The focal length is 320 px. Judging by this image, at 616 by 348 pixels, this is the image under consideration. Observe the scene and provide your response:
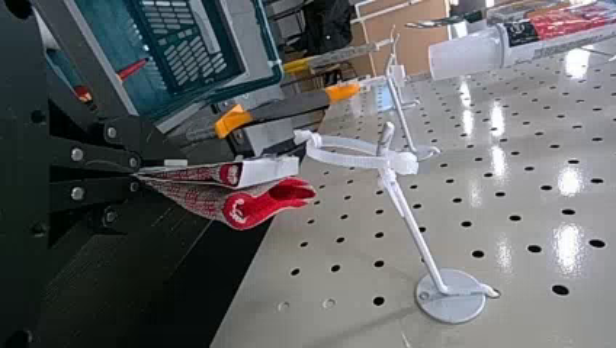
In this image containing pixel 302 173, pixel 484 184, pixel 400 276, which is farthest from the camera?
pixel 302 173

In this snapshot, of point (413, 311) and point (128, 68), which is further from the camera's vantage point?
point (128, 68)

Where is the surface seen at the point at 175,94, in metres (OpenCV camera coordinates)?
(-0.257, -0.145, 0.585)

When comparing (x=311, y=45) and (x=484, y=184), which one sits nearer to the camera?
(x=484, y=184)

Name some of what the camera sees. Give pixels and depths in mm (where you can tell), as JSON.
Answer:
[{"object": "header card", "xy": [269, 170]}, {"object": "hook", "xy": [417, 239], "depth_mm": 150}]

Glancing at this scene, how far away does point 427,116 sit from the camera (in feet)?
1.326

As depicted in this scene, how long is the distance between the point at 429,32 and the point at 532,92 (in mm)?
3611

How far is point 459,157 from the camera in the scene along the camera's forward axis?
28.9 centimetres

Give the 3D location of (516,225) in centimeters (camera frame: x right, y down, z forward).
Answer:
(12.7, 3.3, 19.6)

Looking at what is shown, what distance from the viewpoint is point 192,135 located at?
0.348 m

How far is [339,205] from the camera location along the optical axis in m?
0.278

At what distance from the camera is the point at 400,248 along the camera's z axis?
20.9 cm

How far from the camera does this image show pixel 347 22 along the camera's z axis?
132.91 inches

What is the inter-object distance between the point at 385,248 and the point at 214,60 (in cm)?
49.9

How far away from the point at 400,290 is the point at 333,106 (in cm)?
45.2

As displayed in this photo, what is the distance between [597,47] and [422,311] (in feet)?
1.681

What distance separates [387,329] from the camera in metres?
0.160

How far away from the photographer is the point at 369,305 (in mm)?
177
